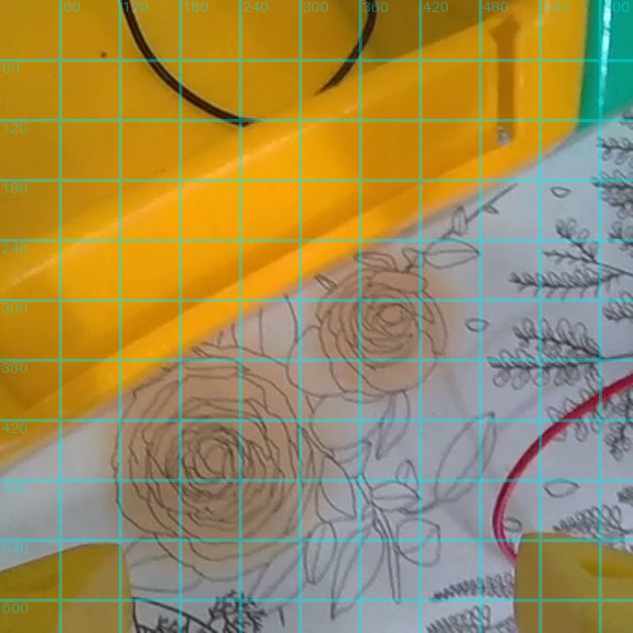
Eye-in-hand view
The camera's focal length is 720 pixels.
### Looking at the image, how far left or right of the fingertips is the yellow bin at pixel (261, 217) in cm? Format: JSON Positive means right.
{"right_cm": -0.9}

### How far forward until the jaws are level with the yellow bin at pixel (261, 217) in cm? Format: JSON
{"answer_cm": 3.3}

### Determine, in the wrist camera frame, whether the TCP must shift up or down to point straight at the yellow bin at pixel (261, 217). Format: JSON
{"answer": "up"}

